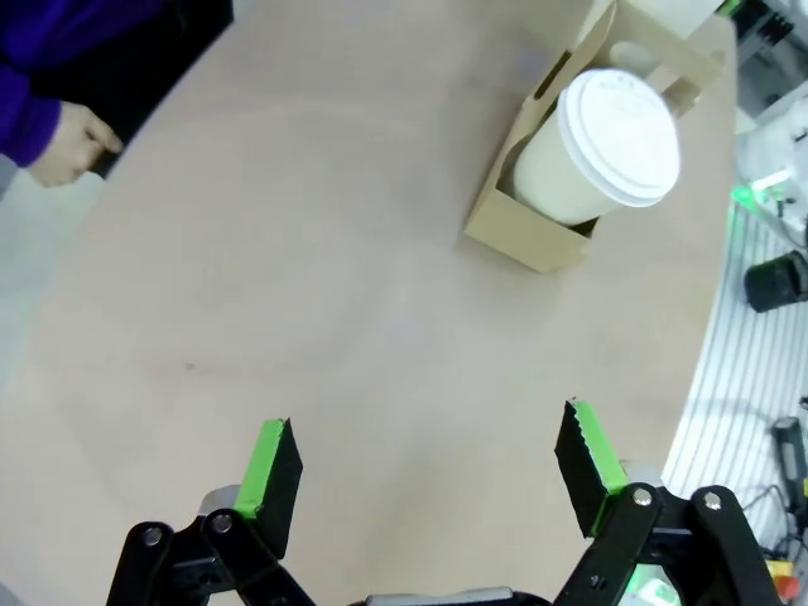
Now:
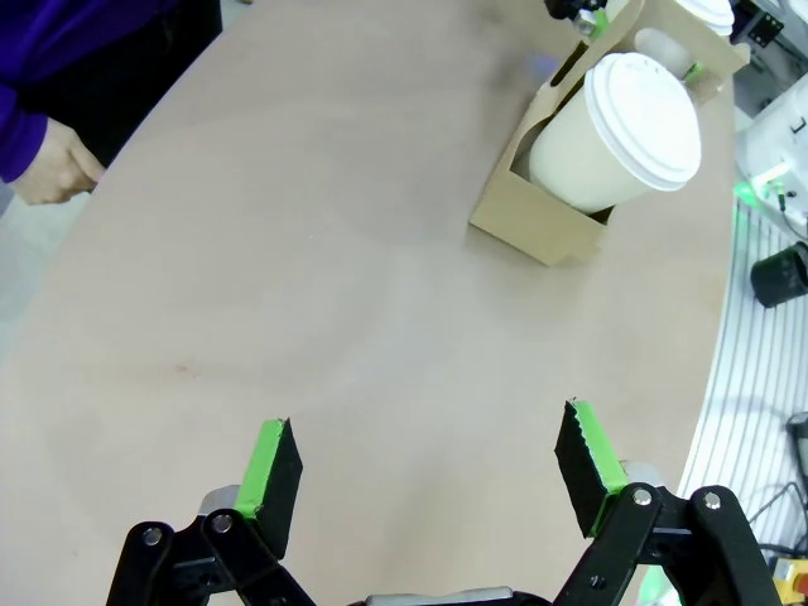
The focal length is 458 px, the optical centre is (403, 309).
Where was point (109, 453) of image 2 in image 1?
[116, 441]
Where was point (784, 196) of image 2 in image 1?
[783, 202]
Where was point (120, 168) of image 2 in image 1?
[126, 166]
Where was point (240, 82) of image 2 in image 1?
[243, 82]
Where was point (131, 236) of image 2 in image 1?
[138, 234]
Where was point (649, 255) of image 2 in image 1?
[638, 263]
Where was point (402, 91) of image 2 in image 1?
[402, 94]
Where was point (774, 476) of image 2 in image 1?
[757, 478]
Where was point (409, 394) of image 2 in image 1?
[398, 391]
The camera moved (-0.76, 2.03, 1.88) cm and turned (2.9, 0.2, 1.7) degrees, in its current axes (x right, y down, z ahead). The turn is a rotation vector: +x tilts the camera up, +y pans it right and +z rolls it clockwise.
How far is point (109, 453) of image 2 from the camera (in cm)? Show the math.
In image 1: (116, 441)
Lens distortion: too large to triangulate
Depth ≈ 30.1 cm
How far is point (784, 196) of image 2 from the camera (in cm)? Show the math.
In image 1: (783, 202)
Lens distortion: too large to triangulate
Depth ≈ 59.3 cm
